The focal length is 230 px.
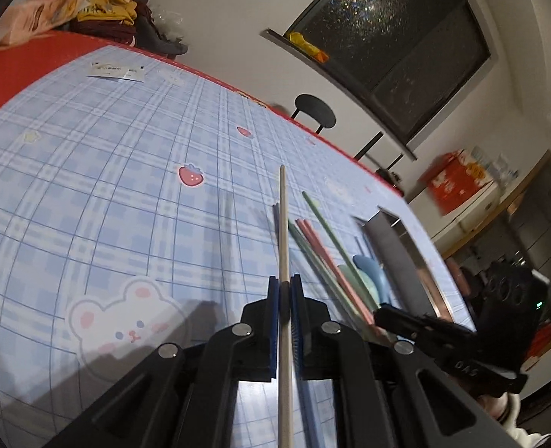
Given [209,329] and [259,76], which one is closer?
[209,329]

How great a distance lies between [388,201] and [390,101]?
126.5cm

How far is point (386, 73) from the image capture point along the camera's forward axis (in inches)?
48.37

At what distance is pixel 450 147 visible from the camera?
1.658m

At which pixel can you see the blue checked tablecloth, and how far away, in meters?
[130, 195], 0.144 meters

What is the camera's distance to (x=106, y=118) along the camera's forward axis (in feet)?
0.553

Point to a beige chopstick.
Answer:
[283, 218]

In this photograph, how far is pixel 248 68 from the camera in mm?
1002

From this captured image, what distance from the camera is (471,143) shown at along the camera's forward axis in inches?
62.60

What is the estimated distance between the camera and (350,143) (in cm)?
151.5

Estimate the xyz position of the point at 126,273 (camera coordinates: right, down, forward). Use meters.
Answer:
(-0.084, 0.028, 0.111)

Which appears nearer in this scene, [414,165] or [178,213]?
[178,213]

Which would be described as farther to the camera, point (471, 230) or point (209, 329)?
point (471, 230)

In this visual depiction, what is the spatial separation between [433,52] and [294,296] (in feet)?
6.507

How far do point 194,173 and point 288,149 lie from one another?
0.223 metres

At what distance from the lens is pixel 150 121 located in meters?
0.208

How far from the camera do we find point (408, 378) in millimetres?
50

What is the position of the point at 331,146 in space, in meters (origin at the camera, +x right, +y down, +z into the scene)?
(0.151, -0.212, 0.602)
